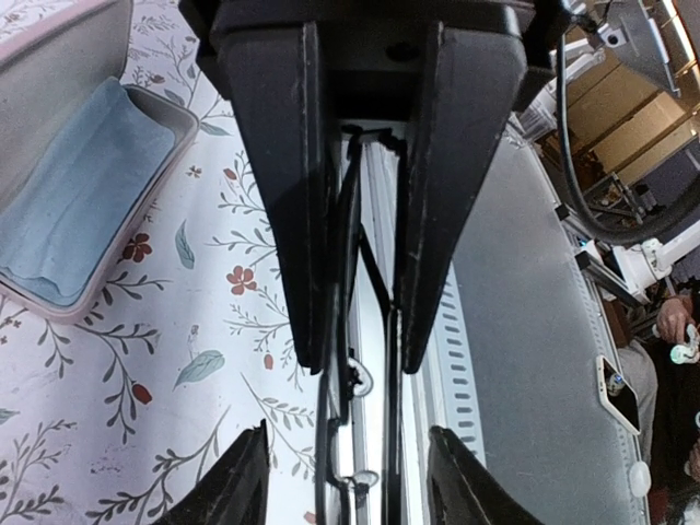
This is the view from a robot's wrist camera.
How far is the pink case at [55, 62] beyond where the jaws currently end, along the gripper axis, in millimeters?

96 millimeters

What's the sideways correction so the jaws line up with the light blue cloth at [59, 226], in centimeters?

left: 14.4 centimeters

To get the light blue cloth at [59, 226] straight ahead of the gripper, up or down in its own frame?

up

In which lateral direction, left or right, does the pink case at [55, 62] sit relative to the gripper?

left

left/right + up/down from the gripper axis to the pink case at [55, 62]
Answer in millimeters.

left: 146 millimeters, then up: 119 millimeters

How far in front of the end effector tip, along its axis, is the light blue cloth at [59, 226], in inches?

3.1 inches

